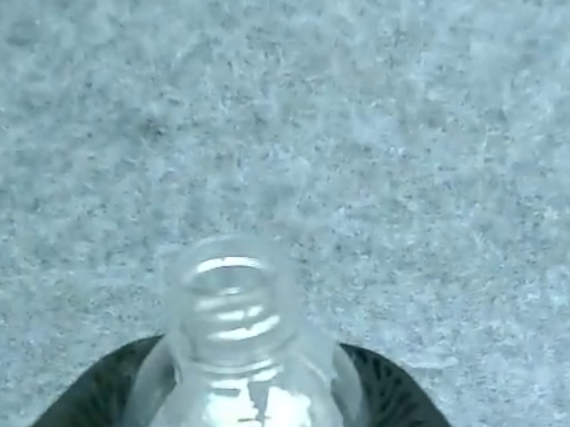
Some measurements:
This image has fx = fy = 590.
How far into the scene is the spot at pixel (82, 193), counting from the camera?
That's 16.7 centimetres.
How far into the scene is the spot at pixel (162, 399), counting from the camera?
That's 10.8 centimetres.
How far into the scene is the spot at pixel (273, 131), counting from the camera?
That's 17.0 centimetres.
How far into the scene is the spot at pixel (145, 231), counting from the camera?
That's 17.0 centimetres.
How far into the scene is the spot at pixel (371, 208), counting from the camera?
That's 17.7 centimetres.
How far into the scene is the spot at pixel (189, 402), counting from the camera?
That's 11.0 centimetres.
